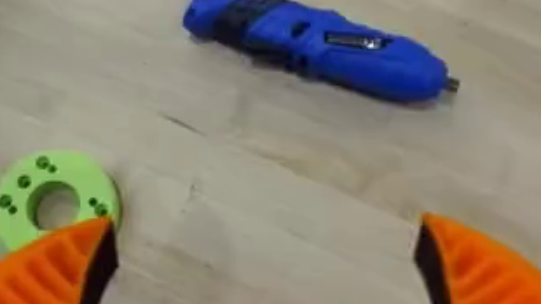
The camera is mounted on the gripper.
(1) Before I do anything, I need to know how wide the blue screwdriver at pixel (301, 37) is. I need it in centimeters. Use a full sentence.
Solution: For the blue screwdriver at pixel (301, 37), the width is 5.2 centimeters.
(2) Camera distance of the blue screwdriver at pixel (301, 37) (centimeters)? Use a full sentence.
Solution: The blue screwdriver at pixel (301, 37) has a depth from the camera of 48.1 centimeters.
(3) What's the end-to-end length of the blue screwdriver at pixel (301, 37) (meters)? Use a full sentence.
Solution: Physically, the blue screwdriver at pixel (301, 37) is about 0.220 meters in length.
